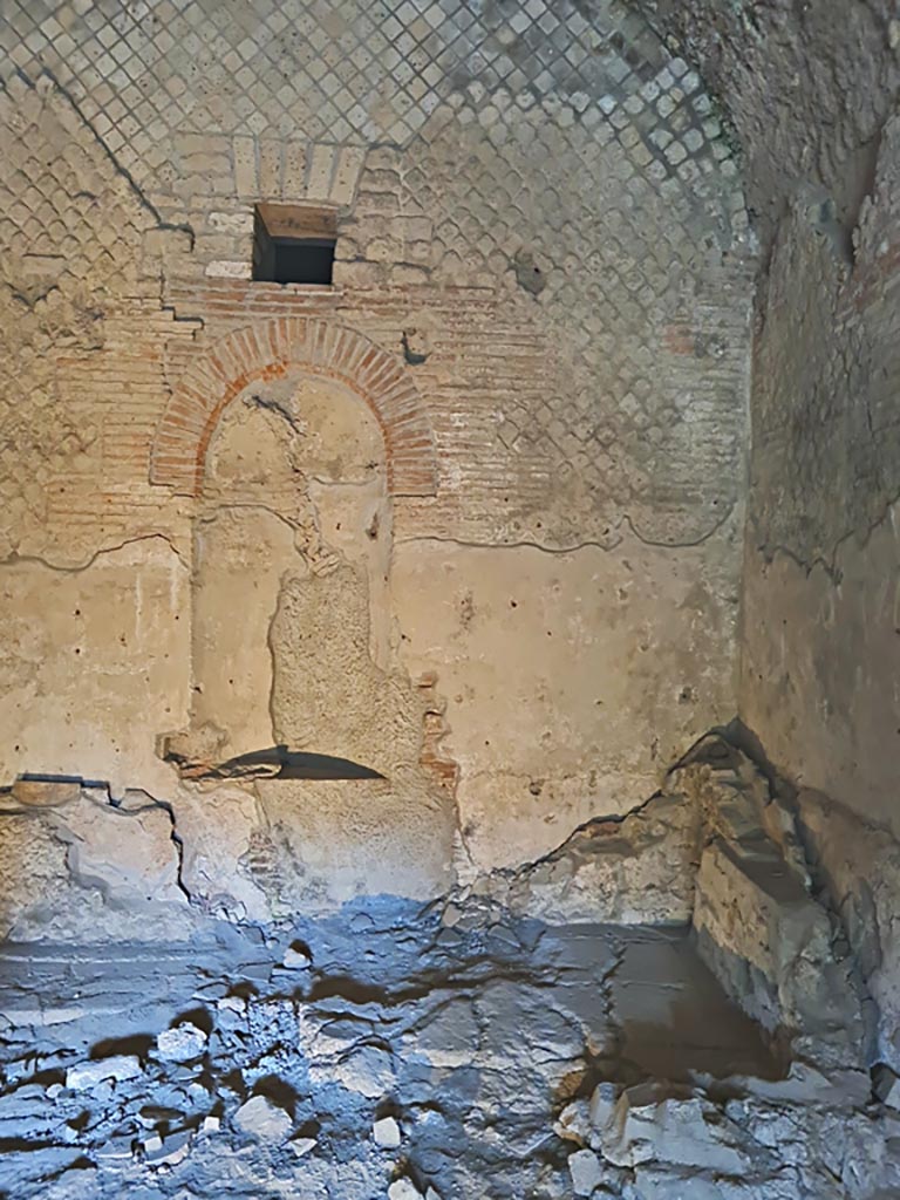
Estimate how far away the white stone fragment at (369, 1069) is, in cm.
277.9
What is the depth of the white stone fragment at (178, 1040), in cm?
291.0
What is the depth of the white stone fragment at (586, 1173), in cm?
237.1
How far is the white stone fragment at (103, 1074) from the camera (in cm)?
277.0
